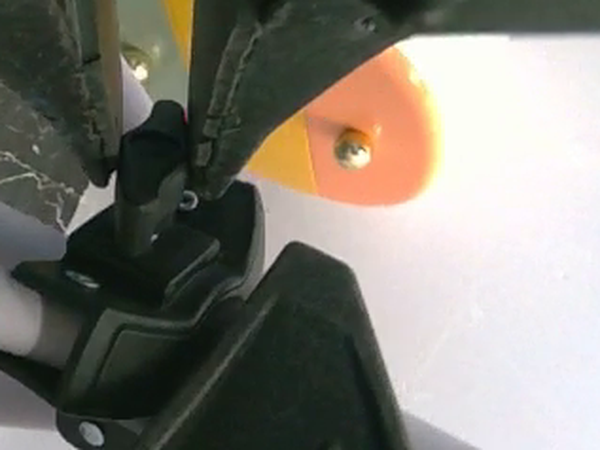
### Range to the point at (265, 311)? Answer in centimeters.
Somewhere near 13.1 centimetres.

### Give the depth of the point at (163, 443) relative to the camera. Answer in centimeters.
I'd estimate 11.3 centimetres.

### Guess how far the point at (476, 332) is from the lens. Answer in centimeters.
That's 60.2 centimetres.

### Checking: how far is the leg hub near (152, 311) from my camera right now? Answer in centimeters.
I'd estimate 12.3 centimetres.

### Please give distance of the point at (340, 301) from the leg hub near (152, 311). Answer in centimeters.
The distance is about 3.1 centimetres.

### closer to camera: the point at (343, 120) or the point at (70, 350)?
The nearer one is the point at (70, 350).

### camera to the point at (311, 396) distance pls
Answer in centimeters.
12.4 centimetres, roughly.

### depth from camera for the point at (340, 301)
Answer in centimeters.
About 13.4 centimetres.

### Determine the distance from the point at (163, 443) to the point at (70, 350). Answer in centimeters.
Close to 1.9 centimetres.

